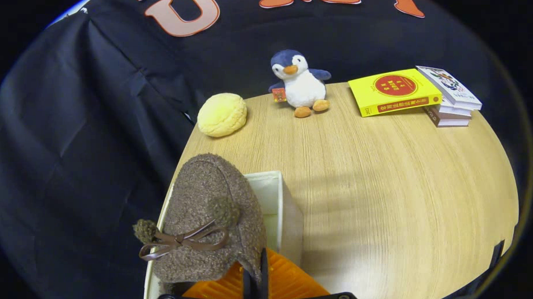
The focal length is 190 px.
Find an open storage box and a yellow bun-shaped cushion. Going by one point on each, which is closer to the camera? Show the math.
Open storage box: at (284, 213), depth ≈ 21.8 cm
Yellow bun-shaped cushion: at (221, 115), depth ≈ 52.6 cm
Compare the depths: 21.8 < 52.6
Answer: open storage box
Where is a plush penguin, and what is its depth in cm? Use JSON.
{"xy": [300, 83], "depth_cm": 45.3}
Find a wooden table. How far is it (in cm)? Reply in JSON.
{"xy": [400, 189], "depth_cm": 30.9}
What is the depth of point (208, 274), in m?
0.099
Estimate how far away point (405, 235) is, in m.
0.257
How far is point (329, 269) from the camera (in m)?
0.282
